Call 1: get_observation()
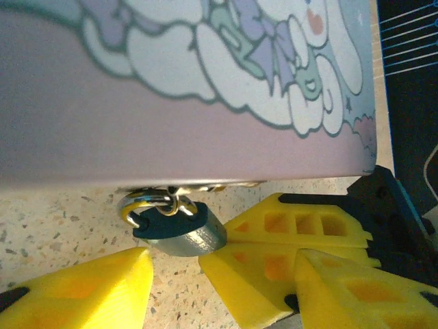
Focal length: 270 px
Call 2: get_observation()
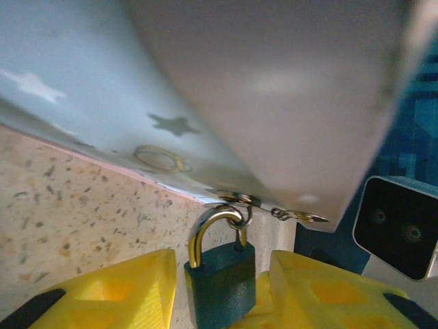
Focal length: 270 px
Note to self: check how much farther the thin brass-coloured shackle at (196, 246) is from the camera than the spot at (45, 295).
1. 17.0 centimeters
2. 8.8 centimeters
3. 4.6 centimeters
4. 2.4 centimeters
4.
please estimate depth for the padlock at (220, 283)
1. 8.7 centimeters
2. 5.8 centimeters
1.
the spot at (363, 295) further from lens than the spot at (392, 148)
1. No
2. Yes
1.
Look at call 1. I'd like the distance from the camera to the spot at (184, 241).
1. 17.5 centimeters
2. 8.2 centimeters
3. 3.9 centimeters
2.
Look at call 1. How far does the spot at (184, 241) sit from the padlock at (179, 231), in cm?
0.5 centimeters
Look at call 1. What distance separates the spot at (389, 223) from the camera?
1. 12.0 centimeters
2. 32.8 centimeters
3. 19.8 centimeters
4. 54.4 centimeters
1.
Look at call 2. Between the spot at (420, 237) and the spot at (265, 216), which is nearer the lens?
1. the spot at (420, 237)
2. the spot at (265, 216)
1.
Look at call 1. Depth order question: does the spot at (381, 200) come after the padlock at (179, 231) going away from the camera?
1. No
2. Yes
2.
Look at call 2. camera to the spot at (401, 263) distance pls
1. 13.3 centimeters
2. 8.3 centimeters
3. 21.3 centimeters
1.
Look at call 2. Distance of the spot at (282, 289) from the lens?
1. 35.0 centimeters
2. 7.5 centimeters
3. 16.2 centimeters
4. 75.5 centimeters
2.
